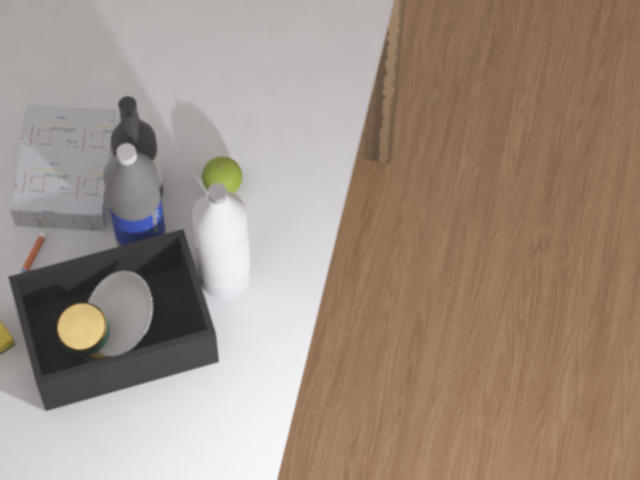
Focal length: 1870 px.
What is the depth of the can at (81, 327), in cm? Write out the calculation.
Actual size ≈ 8.8 cm
Edges: (64, 310), (101, 347)
Size in the image = √((101 − 64)² + (347 − 310)²) = 52 px
Distance = focal length × actual size ÷ size in the image = 1870 × 8.8 ÷ 52 = 316.5 cm
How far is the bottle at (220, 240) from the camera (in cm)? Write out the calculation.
Actual size ≈ 8.4 cm
Edges: (195, 242), (247, 239)
Size in the image = √((247 − 195)² + (242 − 239)²) = 52 px
Distance = focal length × actual size ÷ size in the image = 1870 × 8.4 ÷ 52 = 302.1 cm
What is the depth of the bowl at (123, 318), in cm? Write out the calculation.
Actual size ≈ 13.1 cm
Edges: (114, 273), (129, 348)
Size in the image = √((129 − 114)² + (348 − 273)²) = 76 px
Distance = focal length × actual size ÷ size in the image = 1870 × 13.1 ÷ 76 = 322.3 cm
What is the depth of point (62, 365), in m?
3.132
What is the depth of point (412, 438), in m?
3.885
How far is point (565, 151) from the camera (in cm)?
419.1
